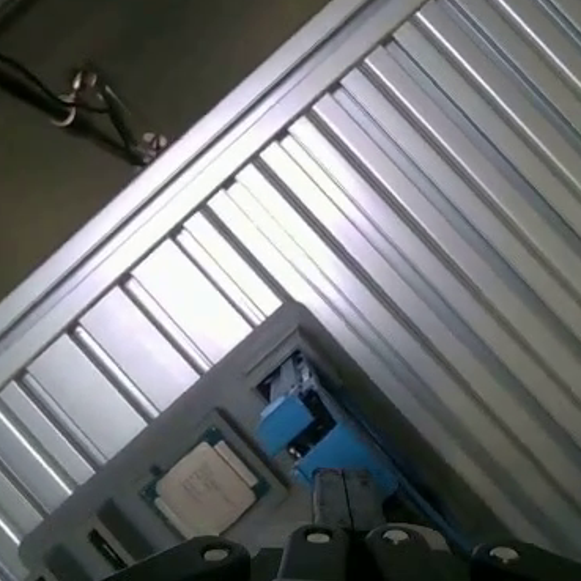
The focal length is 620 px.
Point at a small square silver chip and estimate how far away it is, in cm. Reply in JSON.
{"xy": [205, 479], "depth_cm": 31.6}
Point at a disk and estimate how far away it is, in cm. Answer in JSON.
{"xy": [298, 424], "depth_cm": 17.8}
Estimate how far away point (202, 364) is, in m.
0.341
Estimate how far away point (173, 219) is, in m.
0.345
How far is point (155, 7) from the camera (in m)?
1.176
